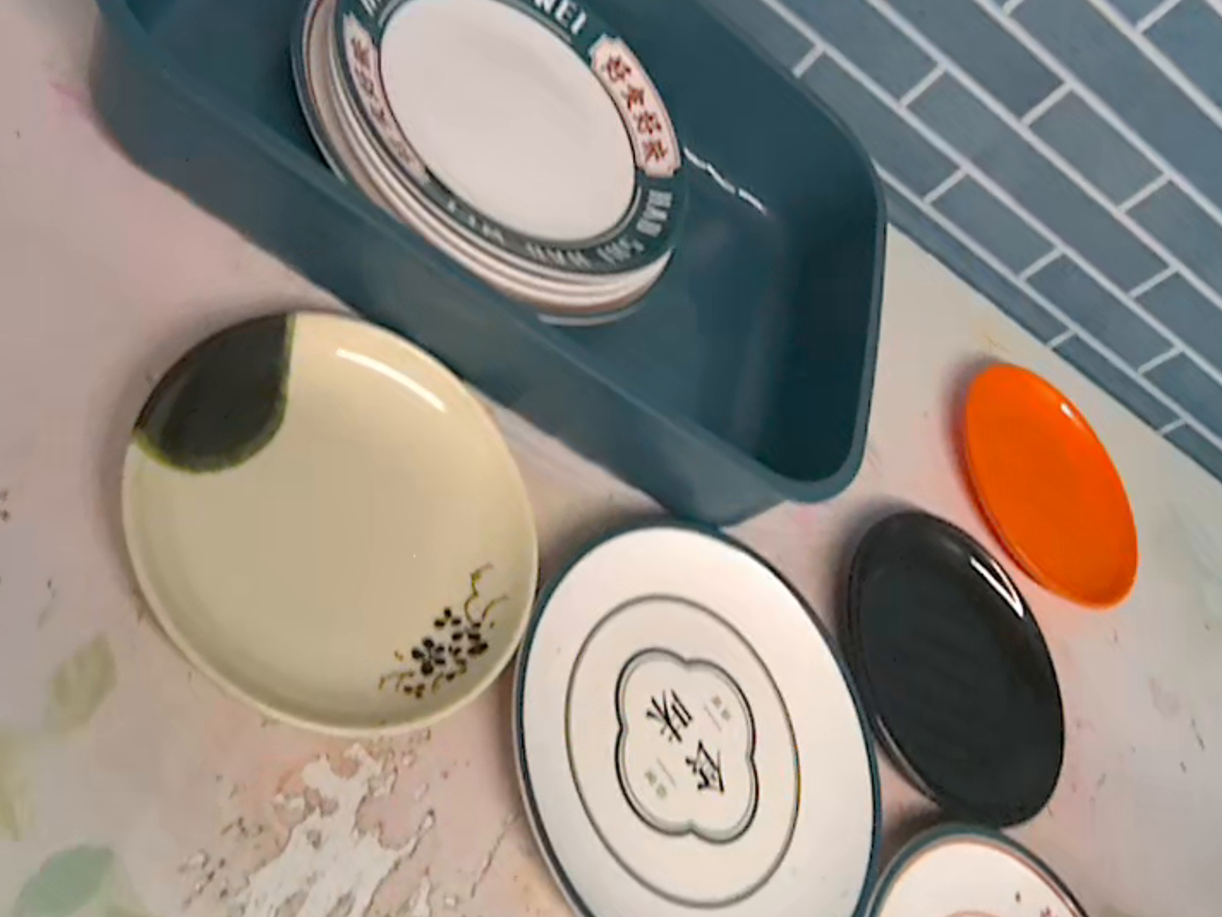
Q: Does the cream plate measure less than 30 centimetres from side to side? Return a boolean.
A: True
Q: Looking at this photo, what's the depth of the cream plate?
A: Around 42 centimetres.
